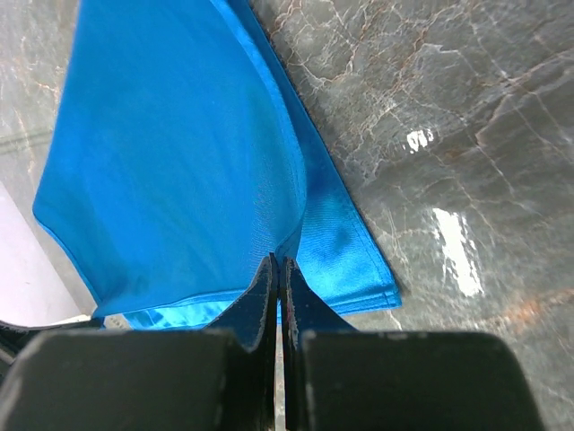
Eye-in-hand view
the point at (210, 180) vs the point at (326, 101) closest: The point at (326, 101).
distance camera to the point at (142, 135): 270 mm.
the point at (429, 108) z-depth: 133 mm.
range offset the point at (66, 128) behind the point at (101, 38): 101 mm.
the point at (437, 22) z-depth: 119 mm.
